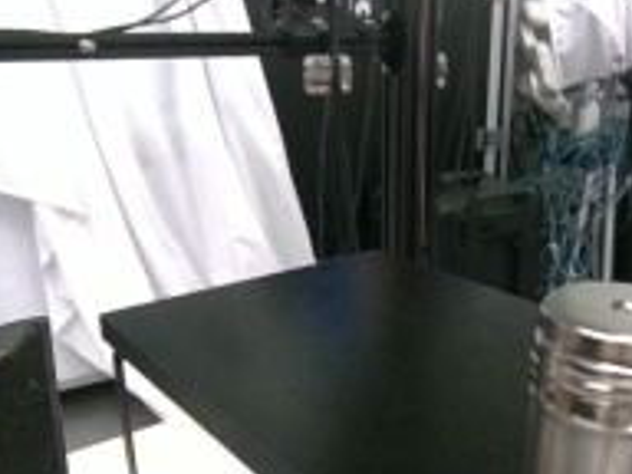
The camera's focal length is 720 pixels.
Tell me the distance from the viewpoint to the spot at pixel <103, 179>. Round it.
Maybe 6 feet.
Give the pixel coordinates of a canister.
<613, 452>
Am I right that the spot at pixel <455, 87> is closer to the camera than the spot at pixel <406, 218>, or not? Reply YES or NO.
NO
